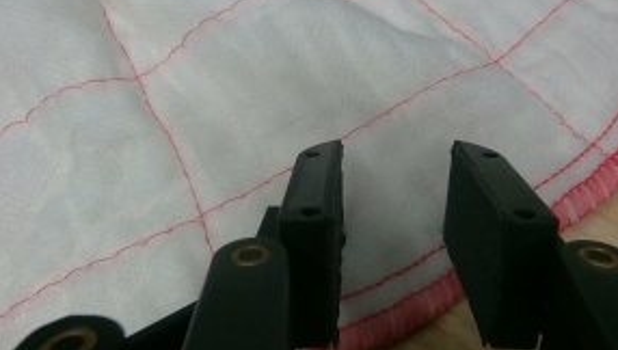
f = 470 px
Query: How much more remote from the camera is the cloth near (217, 65) than the surface at (33, 266)?
Result: ~2.1 centimeters.
Query: From where this photo was taken, how far away is the surface at (247, 204)?
Result: ~9.9 centimeters.
Query: Give me the range from the camera to the surface at (234, 111).
Result: ~11.0 centimeters.
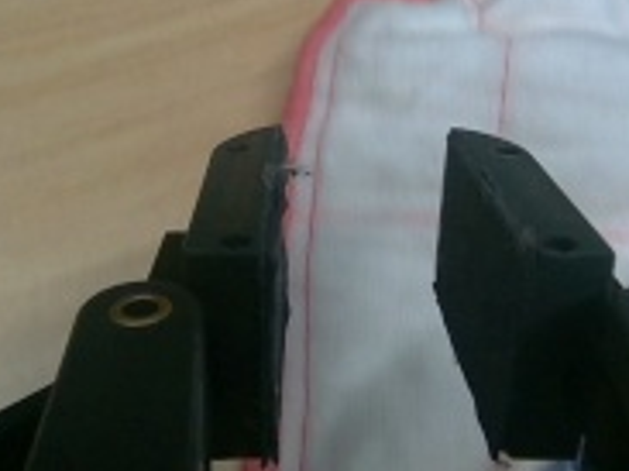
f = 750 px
Query: How much more remote from the camera is the surface at (500, 15) than the surface at (297, 307)?
Result: ~4.1 centimeters.
Query: From where this photo was taken, how far away is the surface at (421, 163)?
Result: ~17.3 centimeters.
Query: Give me the range from the camera to the surface at (235, 84).
Result: ~18.1 centimeters.
